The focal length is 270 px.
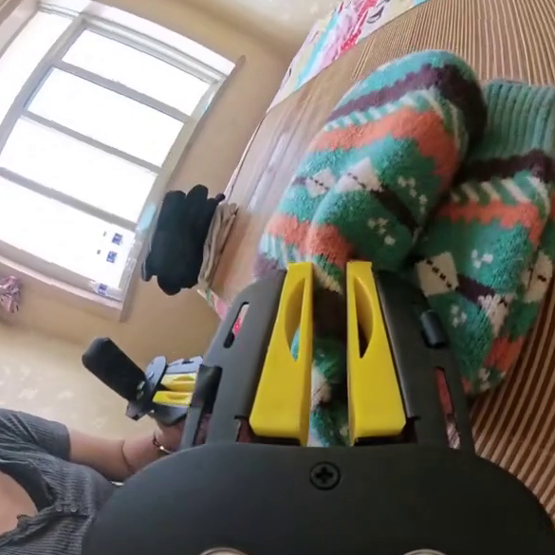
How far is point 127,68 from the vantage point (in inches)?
55.79

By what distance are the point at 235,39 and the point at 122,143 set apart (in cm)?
103.6

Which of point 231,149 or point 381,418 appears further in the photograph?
point 231,149

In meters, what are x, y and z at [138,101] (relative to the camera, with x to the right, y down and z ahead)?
(-0.997, -1.169, 1.506)

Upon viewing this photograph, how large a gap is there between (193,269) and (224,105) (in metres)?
1.275

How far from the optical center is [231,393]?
7.0 centimetres

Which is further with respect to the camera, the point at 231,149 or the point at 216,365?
the point at 231,149

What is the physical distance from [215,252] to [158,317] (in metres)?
1.093

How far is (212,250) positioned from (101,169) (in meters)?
1.299

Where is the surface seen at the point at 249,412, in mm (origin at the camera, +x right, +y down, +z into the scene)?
(-8, 35, 66)

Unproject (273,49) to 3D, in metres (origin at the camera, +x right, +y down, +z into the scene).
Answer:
(-0.096, -1.615, 1.525)

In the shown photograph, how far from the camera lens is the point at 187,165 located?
1609mm

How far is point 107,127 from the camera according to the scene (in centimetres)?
147.8

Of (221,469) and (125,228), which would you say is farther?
(125,228)

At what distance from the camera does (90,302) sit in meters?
1.562

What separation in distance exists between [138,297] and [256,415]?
1.861 m

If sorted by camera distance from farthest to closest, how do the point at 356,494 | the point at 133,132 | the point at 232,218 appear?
1. the point at 133,132
2. the point at 232,218
3. the point at 356,494

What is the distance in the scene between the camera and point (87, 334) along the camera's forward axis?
1.588m

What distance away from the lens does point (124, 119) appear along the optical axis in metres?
1.504

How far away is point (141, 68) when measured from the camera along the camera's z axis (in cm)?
145.1

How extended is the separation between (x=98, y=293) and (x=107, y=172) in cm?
79.0

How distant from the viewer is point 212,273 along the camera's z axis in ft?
2.998

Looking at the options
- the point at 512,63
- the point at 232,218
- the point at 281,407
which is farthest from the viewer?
the point at 232,218
